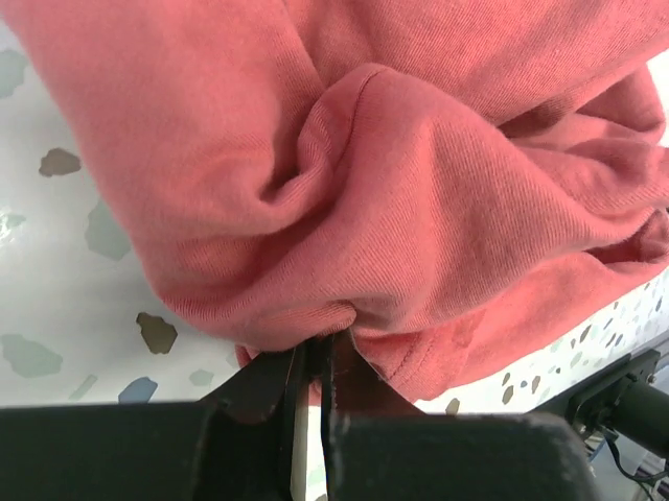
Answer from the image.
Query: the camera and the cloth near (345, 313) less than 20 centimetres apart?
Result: Yep
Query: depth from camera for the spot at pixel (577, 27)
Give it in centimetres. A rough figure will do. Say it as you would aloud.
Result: Eleven centimetres
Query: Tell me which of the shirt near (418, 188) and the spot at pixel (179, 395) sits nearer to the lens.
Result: The shirt near (418, 188)
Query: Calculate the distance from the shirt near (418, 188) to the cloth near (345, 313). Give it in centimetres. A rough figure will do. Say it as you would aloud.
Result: Four centimetres
